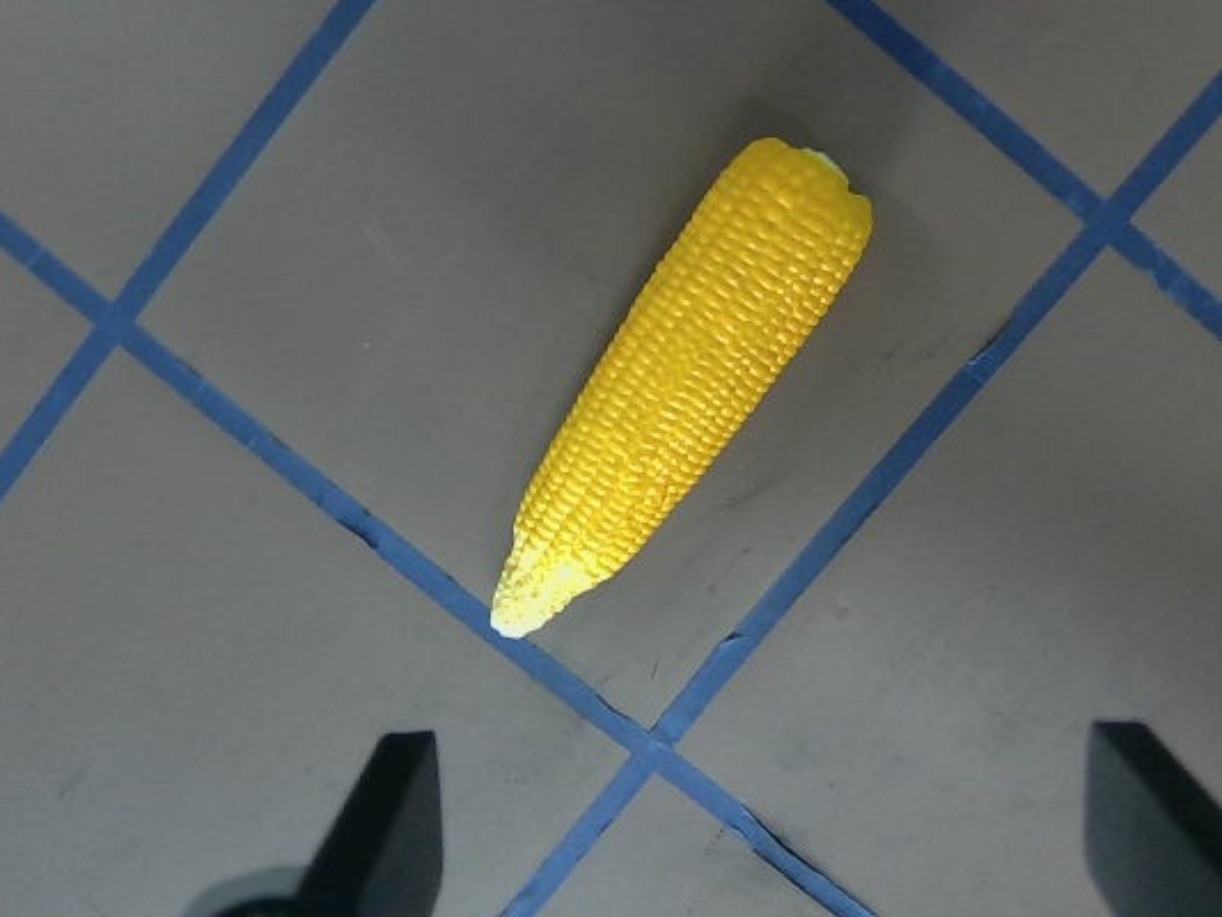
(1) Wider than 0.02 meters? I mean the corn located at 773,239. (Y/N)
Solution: Y
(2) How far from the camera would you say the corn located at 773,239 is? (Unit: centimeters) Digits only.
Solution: 31.1
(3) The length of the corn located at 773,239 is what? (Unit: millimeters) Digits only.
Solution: 181
